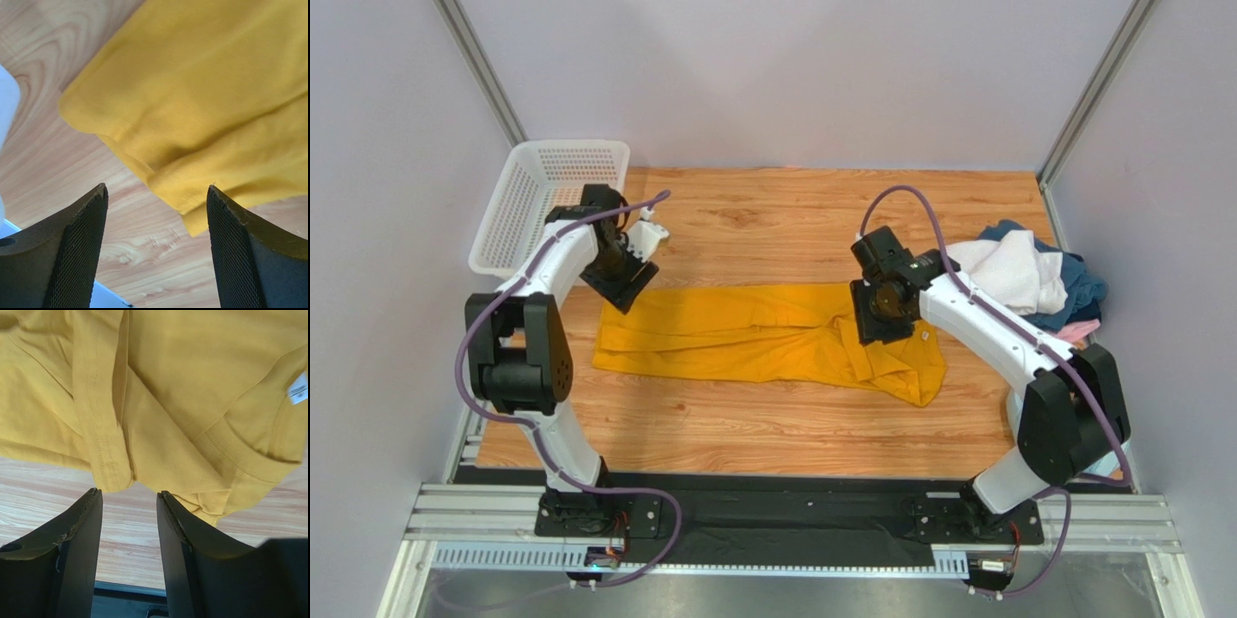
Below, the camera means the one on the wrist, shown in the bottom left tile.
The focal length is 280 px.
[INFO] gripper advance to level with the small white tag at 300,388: 8 centimeters
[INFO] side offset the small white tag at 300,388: Right by 12 centimeters
